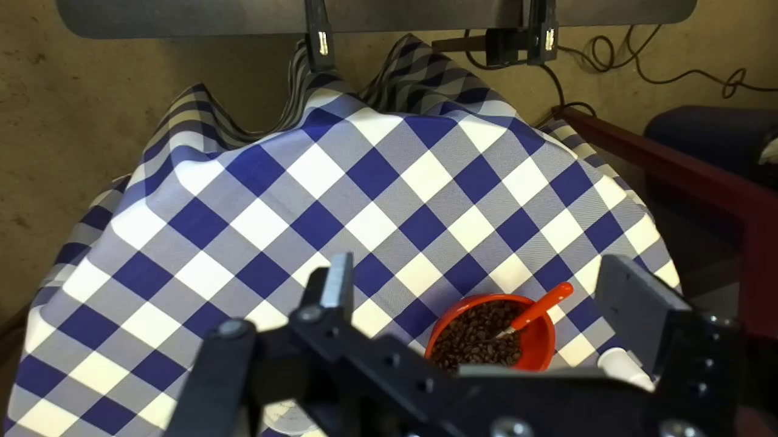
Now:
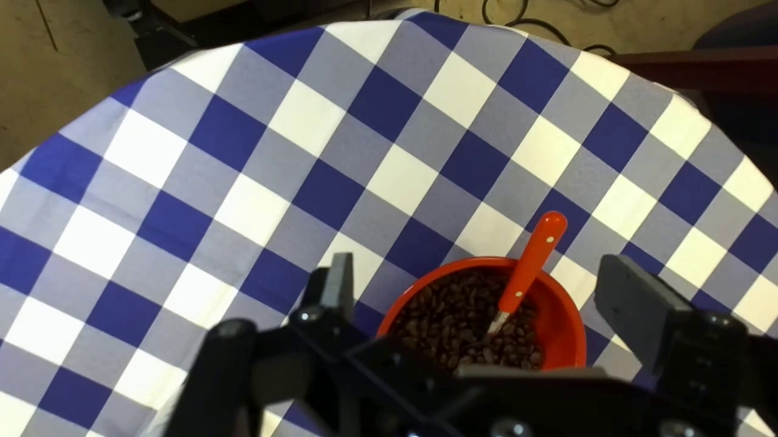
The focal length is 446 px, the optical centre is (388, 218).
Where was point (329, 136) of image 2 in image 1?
[436, 191]
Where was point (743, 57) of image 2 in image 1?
[685, 167]
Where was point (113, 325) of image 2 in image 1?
[252, 281]
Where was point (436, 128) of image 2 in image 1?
[503, 202]
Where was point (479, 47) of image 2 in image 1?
[545, 158]
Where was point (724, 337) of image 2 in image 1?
on the gripper
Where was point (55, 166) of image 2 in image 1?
[251, 168]
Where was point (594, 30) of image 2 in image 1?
[584, 86]
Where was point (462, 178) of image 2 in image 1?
[507, 236]
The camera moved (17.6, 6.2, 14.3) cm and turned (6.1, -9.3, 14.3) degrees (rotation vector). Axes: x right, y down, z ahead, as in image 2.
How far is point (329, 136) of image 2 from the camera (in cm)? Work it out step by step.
In image 1: (436, 191)
Lens distortion: small
Corrected for the turn = (436, 191) rotated by (-6.1, 9.3, -14.3) degrees = (508, 218)
Disparity in x = 508 - 329 = 179 px
Pixels from centre = 508 - 388 = 120 px
Depth = (focal length * move right - pixels from centre * move ahead) / disparity = (446 * 17.6 - 120 * 14.3) / 179 = (7849.6 - 1716) / 179 = 6133.6 / 179 = 34.3 cm
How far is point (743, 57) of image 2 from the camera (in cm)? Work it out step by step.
In image 1: (685, 167)
Lens distortion: small
Corrected for the turn = (685, 167) rotated by (-6.1, 9.3, -14.3) degrees = (777, 121)
Disparity in y = 121 - 57 = 64 px
Pixels from centre = 121 - 218 = -97 px
Depth = (focal length * move down - pixels from centre * move ahead) / disparity = (446 * 6.2 - (-97) * 14.3) / 64 = (2765.2 - (-1387.1)) / 64 = 4152.3 / 64 = 64.9 cm
